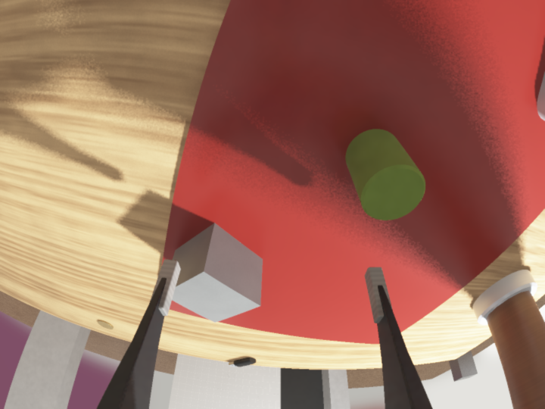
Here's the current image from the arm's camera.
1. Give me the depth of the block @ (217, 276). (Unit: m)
0.149 metres
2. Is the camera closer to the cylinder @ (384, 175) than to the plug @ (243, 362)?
Yes
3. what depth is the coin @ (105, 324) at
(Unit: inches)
11.8 inches
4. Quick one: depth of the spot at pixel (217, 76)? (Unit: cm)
11.3 centimetres
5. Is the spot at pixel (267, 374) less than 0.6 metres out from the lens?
No
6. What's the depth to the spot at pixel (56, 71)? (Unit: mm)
106 millimetres
